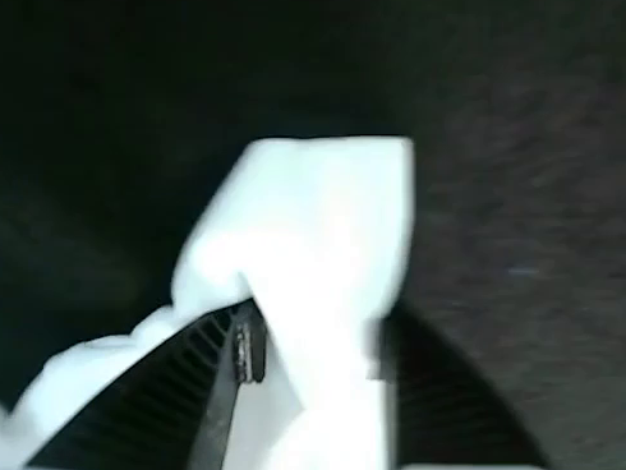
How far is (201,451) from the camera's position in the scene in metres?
0.094

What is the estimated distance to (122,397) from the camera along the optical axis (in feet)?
0.320

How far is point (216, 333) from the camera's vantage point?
116 mm

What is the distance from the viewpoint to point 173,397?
98mm

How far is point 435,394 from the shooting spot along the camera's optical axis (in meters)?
0.098

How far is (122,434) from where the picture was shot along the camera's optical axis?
9.0 cm

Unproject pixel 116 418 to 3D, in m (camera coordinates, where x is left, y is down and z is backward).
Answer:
(0.032, 0.030, -0.093)

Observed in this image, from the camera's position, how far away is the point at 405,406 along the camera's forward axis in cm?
9.5

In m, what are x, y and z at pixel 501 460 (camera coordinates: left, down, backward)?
(-0.027, 0.032, -0.084)

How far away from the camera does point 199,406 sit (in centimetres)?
9.6

